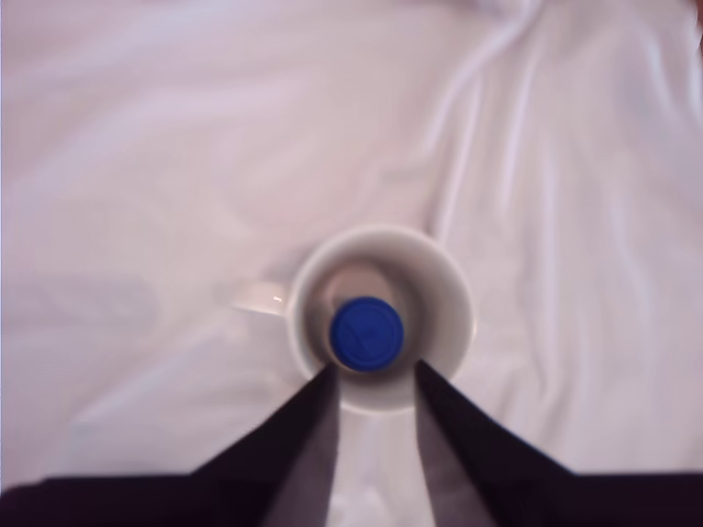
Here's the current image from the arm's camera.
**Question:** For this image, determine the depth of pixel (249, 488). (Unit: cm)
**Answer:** I'd say 6.7 cm.

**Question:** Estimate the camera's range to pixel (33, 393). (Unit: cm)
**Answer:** That's 26.7 cm.

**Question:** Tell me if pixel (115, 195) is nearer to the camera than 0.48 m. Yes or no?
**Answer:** Yes.

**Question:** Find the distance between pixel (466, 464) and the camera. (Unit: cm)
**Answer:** Maybe 8.3 cm.

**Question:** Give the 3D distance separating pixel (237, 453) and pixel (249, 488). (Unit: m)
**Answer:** 0.020 m

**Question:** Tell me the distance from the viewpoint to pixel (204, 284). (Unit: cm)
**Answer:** Maybe 28.3 cm.

